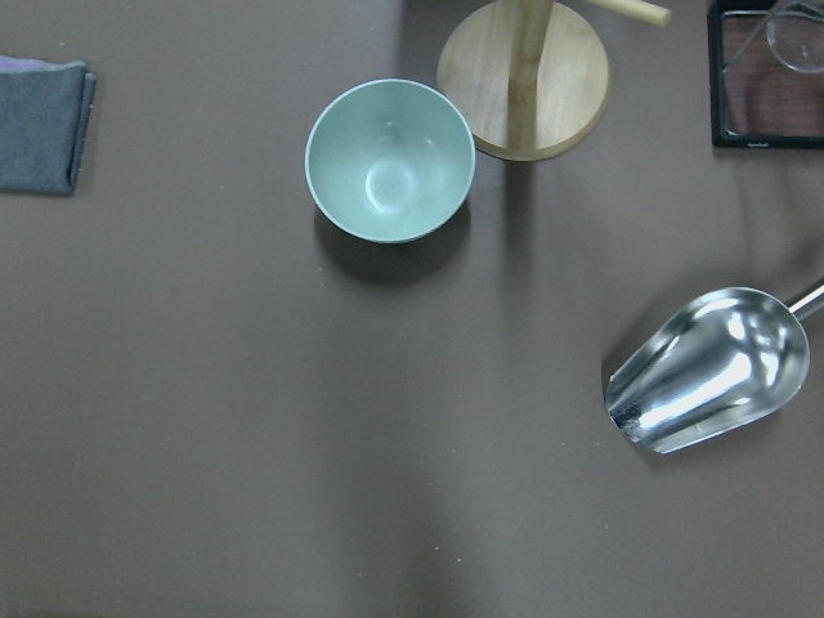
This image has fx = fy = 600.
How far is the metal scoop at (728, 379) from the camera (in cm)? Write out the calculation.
True size: about 10.0 cm
Opposite edges: (696, 299), (746, 424)
Size in pixels = sqrt((746 - 696)^2 + (424 - 299)^2) = 135 px
Depth = focal length * true size / size in pixels = 600 * 10.0 / 135 = 44.4 cm
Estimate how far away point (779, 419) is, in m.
0.465
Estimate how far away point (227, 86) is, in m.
0.548
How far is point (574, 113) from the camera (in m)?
0.509
